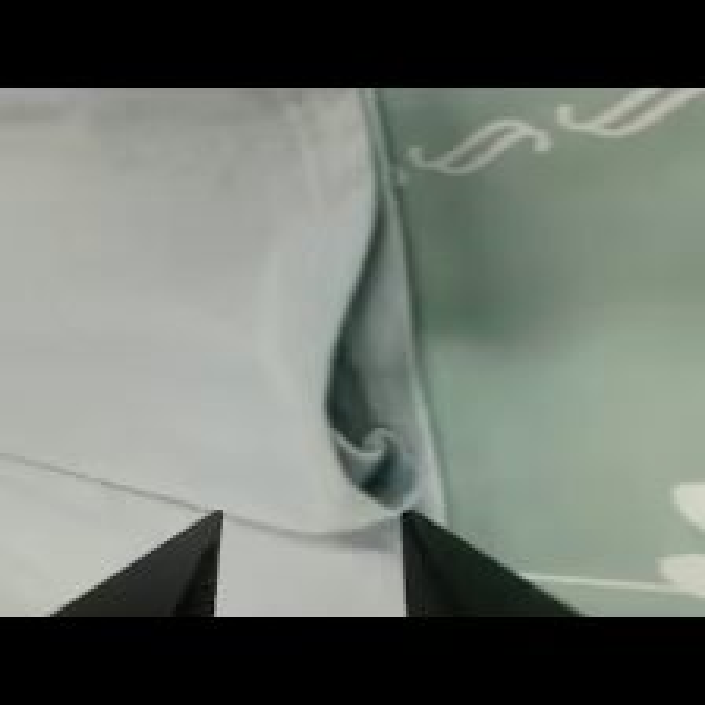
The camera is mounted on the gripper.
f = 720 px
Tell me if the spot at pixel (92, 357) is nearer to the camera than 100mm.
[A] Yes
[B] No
[B] No

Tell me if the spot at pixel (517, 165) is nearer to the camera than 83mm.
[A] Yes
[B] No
[B] No

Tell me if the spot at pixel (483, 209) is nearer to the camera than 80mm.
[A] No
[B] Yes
[A] No

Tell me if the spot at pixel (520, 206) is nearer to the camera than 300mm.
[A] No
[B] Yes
[B] Yes

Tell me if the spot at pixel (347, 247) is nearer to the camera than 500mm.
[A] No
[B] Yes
[B] Yes

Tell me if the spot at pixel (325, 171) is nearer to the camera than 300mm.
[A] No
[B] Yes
[B] Yes

